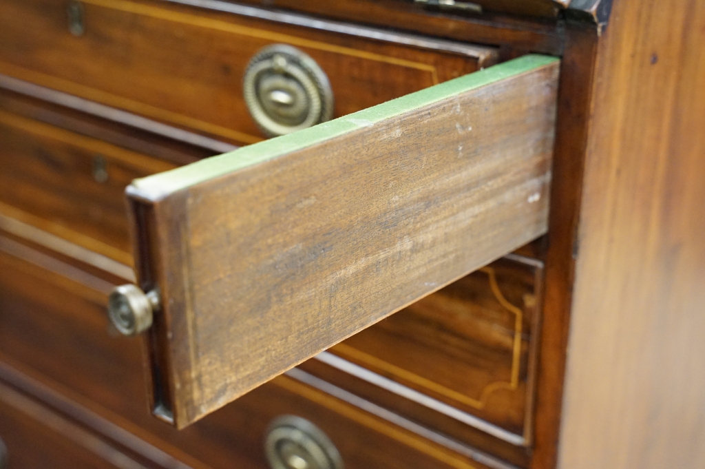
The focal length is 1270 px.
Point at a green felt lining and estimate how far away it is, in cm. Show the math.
Location: (325, 132)
Edge pixels: (131, 192), (554, 58)
Size in the image = sqrt((554 - 131)^2 + (192 - 58)^2) = 444 px
Real size: about 21.2 cm
Distance from the camera = focal length * real size / size in the image = 1270 * 21.2 / 444 = 60.6 cm
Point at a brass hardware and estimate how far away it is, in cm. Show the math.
Location: (286, 91)
Edge pixels: (253, 58), (320, 122)
Size in the image = sqrt((320 - 253)^2 + (122 - 58)^2) = 93 px
Real size: about 5.9 cm
Distance from the camera = focal length * real size / size in the image = 1270 * 5.9 / 93 = 80.6 cm
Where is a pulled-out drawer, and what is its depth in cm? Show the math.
Location: (336, 232)
Edge pixels: (121, 330), (555, 116)
Size in the image = sqrt((555 - 121)^2 + (330 - 116)^2) = 484 px
Real size: about 23.6 cm
Distance from the camera = focal length * real size / size in the image = 1270 * 23.6 / 484 = 61.9 cm
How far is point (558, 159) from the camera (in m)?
0.727
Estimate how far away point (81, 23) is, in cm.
92.1
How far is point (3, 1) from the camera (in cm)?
97.4
